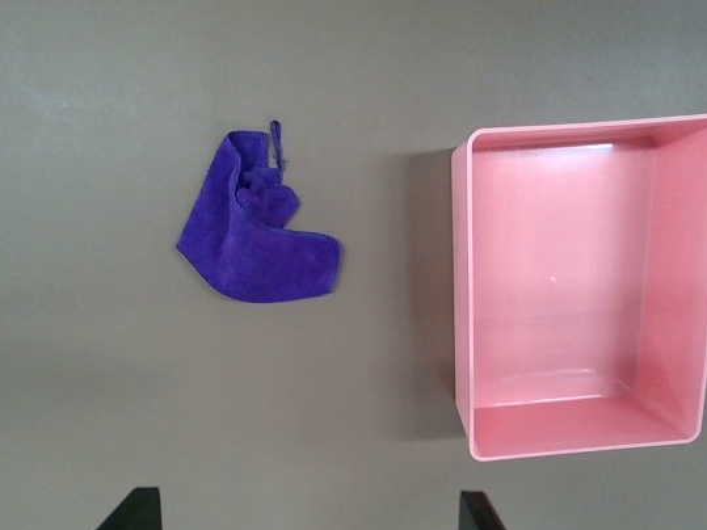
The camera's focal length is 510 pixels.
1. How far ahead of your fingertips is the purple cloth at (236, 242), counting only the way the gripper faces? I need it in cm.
Roughly 37.1 cm
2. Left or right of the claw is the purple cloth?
Left
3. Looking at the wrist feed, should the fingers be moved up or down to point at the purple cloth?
Up
